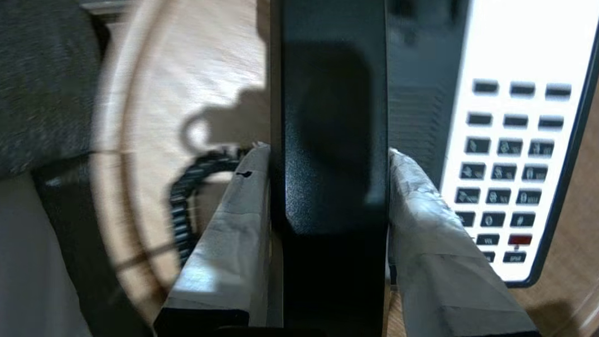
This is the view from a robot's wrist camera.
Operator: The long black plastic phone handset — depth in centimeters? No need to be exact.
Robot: Close to 9 cm.
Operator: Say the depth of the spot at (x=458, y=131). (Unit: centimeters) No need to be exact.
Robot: The camera is 20 cm from the spot at (x=458, y=131).
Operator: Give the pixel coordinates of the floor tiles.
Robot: I'd need a view that shows the floor tiles, and this one doesn't.
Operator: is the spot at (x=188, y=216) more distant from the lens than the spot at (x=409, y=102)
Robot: yes
